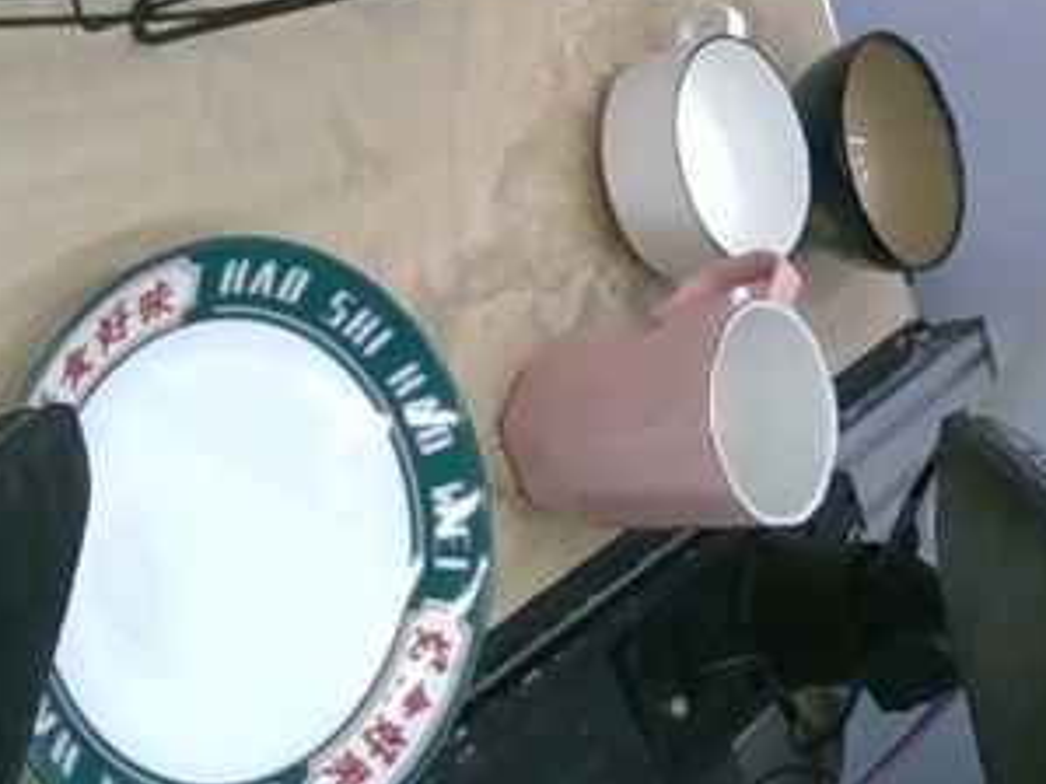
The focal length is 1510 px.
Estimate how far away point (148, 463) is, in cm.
47.2
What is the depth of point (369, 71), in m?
0.584
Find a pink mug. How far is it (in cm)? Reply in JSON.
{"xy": [666, 428], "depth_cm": 53.7}
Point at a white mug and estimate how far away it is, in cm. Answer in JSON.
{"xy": [697, 113], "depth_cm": 66.3}
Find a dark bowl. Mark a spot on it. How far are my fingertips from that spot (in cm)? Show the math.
Where the fingertips would meet: pixel (503, 433), depth ≈ 14.8 cm
Dark bowl: pixel (872, 106), depth ≈ 75.5 cm
Forward = object depth − fingertip depth = 75.5 − 14.8 = 60.7 cm
Right of the fingertips ≈ 15.4 cm
Down from the fingertips ≈ -6.2 cm
Straight-line distance = √(forward² + right² + down²) = √(60.7² + 15.4² + (-6.2)²) = 62.9 cm
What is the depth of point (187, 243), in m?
0.479
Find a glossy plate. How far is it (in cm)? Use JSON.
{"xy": [267, 649], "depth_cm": 49.3}
